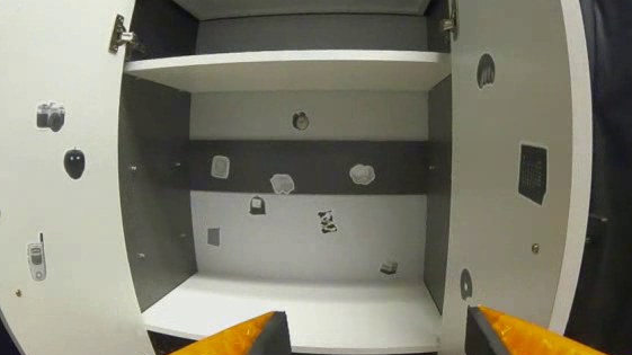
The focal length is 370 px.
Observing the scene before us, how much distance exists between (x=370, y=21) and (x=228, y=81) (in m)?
0.30

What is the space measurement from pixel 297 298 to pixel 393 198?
0.28 metres

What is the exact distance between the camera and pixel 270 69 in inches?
18.08

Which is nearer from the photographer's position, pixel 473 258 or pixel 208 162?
pixel 473 258

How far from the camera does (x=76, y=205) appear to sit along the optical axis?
367 mm

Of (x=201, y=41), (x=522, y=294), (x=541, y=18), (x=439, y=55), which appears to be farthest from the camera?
(x=201, y=41)

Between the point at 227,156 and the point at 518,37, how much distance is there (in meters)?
0.58

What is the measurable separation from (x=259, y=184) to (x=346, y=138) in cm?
19.4

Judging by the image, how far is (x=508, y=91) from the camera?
23.6cm

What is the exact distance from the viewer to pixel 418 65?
1.387ft

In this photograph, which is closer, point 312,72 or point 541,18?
point 541,18

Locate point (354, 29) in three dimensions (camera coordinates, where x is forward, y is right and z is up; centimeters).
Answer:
(62.6, 6.5, 31.5)

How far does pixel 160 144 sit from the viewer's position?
582 mm

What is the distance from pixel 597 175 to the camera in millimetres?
753

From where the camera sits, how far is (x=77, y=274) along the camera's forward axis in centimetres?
35.8

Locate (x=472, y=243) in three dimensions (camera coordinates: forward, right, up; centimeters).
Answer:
(32.6, 15.1, -7.7)

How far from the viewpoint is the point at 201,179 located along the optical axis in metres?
0.70
